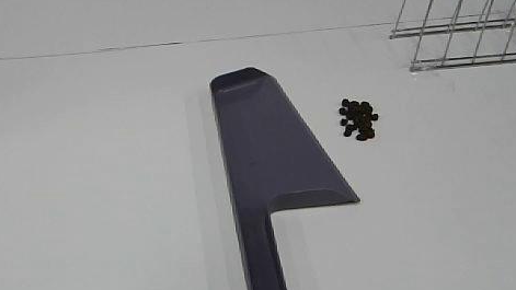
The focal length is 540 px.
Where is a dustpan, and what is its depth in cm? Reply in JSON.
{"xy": [271, 158], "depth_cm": 52.3}
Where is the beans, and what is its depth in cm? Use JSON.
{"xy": [360, 119], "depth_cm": 55.5}
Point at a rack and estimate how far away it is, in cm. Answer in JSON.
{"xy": [473, 27], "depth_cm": 65.7}
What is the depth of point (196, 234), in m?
0.47
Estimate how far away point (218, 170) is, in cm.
51.8
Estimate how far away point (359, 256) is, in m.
0.44
